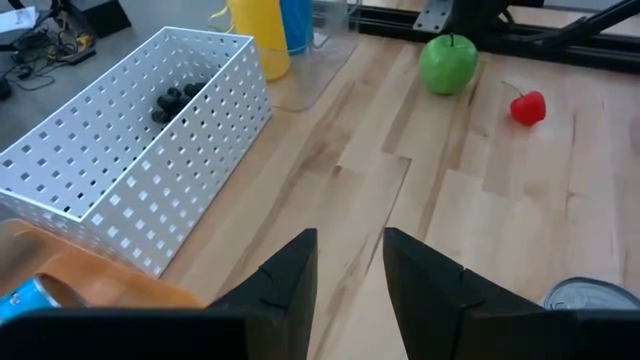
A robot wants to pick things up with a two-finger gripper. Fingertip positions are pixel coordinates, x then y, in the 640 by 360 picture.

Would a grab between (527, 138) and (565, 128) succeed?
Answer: No

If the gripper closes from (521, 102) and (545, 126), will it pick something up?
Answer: Yes

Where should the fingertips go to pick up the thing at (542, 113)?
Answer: [[501, 118], [548, 110]]

